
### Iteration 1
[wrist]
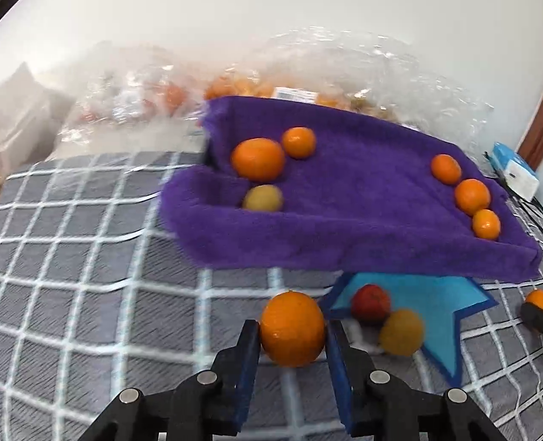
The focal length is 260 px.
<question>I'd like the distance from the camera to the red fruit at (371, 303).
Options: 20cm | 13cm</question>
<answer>13cm</answer>
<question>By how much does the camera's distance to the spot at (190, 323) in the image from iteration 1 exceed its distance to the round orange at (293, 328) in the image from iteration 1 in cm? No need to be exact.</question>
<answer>3cm</answer>
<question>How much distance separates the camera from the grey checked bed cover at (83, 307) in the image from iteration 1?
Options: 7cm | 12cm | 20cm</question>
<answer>12cm</answer>

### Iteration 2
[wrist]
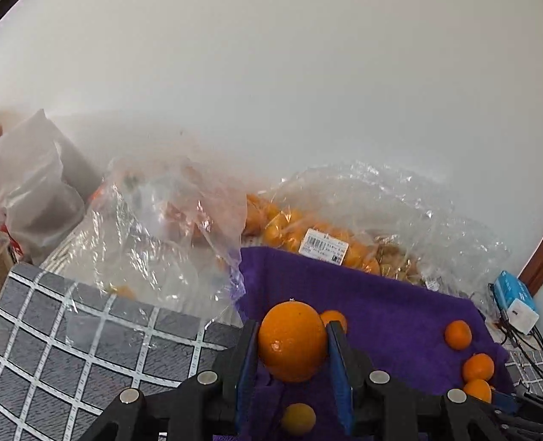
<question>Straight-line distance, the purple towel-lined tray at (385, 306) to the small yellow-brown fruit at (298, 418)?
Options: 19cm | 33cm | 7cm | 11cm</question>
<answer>19cm</answer>
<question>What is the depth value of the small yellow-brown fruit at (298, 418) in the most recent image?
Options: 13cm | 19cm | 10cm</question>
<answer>13cm</answer>
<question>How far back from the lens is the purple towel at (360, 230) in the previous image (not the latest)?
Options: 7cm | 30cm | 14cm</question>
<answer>14cm</answer>
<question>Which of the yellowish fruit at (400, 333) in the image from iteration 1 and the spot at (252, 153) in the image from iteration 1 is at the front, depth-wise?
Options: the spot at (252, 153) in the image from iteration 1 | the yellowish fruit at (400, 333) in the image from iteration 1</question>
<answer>the yellowish fruit at (400, 333) in the image from iteration 1</answer>
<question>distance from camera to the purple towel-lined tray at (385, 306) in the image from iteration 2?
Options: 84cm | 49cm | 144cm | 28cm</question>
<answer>28cm</answer>
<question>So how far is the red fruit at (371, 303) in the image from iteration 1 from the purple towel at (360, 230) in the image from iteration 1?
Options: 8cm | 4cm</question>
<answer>4cm</answer>
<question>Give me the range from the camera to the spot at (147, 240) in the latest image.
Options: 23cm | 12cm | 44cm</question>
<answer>23cm</answer>
